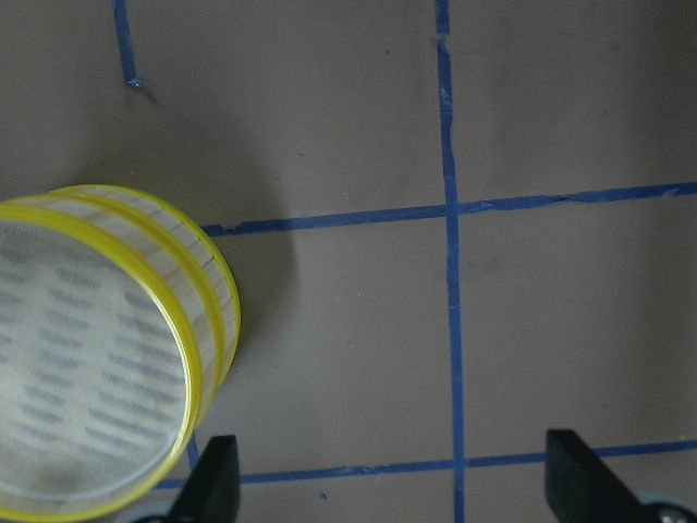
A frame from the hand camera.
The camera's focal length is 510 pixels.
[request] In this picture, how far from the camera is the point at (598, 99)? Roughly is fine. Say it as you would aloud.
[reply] Thirty-nine centimetres
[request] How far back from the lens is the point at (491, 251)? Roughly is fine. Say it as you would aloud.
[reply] Forty-two centimetres
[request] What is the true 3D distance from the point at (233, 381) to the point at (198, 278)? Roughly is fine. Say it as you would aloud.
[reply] Thirteen centimetres
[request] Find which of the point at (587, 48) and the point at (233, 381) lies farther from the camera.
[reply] The point at (233, 381)
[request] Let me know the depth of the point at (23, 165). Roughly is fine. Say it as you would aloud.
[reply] Forty-one centimetres
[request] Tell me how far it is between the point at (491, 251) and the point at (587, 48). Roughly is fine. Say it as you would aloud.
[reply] Seventeen centimetres
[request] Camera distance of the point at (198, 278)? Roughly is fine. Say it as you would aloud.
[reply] Thirty-seven centimetres
